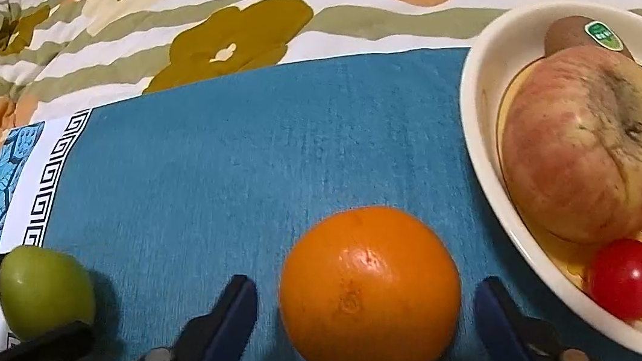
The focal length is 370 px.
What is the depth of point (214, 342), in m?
0.08
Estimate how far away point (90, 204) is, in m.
0.18
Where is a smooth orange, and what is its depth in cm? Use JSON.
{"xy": [371, 295], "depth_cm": 9.7}
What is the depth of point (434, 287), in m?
0.10
